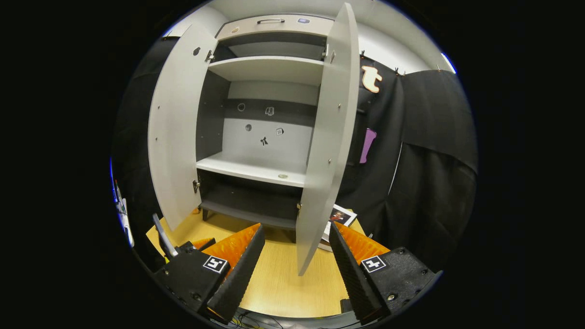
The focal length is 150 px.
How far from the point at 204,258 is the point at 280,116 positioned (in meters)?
0.649

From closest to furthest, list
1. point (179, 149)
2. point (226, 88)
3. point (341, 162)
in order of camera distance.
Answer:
point (341, 162) < point (179, 149) < point (226, 88)

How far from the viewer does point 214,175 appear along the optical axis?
2.077 ft

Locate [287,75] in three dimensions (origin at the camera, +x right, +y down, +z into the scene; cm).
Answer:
(-2.1, -40.3, 46.9)

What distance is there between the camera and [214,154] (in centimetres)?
63.0

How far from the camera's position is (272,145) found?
667 mm

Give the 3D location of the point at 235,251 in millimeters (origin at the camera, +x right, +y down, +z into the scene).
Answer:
(-45, 76, 87)

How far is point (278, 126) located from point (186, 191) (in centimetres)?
50.7

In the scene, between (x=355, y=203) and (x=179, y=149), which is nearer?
(x=179, y=149)

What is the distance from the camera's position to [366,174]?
3.459ft

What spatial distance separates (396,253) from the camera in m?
0.059

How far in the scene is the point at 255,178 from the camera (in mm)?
456

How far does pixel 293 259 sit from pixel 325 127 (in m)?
0.528

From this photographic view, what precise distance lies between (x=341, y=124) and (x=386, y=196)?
1211 mm

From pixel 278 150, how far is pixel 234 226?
0.453 m

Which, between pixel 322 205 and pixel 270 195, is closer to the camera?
pixel 322 205

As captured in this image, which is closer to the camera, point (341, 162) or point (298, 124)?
point (341, 162)

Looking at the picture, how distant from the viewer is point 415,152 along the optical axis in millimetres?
812

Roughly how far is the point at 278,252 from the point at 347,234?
1.637 feet

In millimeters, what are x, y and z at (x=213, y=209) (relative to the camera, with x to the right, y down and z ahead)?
(-319, 197, 491)

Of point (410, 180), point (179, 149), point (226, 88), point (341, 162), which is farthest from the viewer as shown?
point (410, 180)

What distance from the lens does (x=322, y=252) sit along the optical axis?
0.492 meters

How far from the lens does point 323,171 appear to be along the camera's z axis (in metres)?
0.268
